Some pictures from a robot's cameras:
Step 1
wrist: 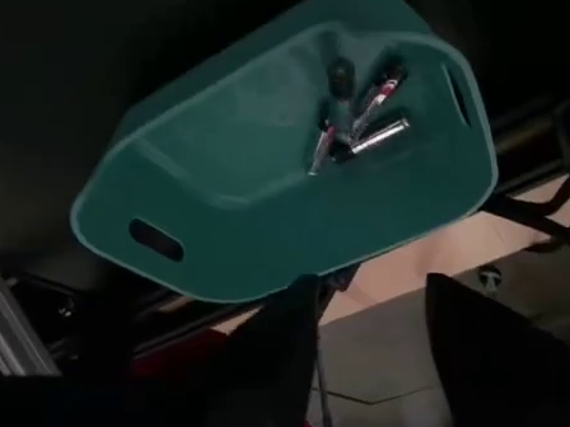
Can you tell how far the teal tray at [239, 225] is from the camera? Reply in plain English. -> Estimated at 22.7 cm.
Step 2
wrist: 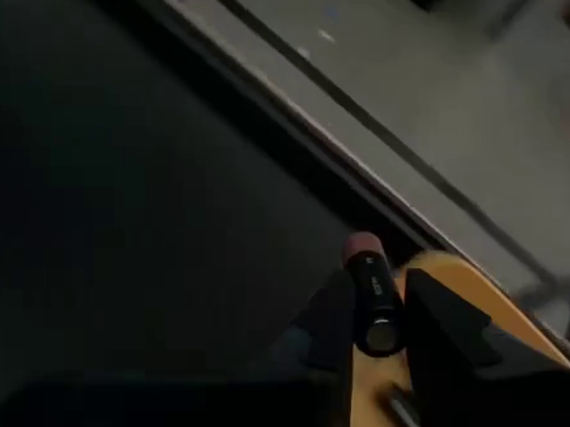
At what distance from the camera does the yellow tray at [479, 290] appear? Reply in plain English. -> Depth: 19.5 cm.
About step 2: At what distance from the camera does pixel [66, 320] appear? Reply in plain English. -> About 19.2 cm from the camera.
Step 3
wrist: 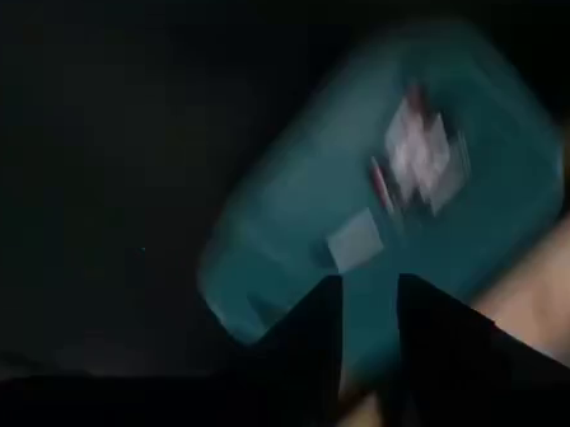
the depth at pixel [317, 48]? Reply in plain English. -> Roughly 18.3 cm.
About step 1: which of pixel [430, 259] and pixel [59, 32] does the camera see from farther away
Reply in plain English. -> The more distant is pixel [430, 259].
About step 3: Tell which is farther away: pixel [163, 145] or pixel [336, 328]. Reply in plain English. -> pixel [163, 145]
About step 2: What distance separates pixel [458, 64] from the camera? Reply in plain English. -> Depth: 190.7 cm.
